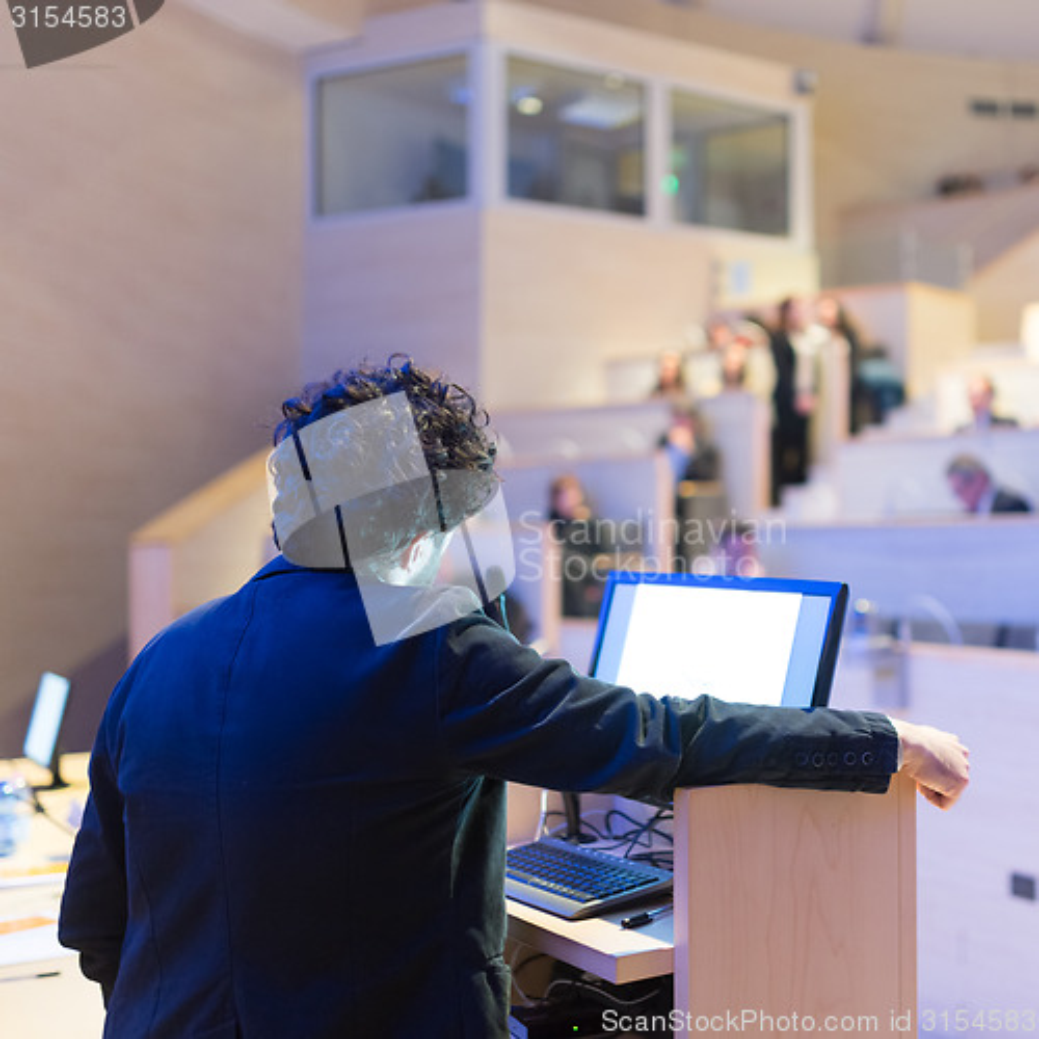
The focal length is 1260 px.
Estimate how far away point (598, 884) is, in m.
1.612
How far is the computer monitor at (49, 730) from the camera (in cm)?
309.6
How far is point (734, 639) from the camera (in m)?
1.673
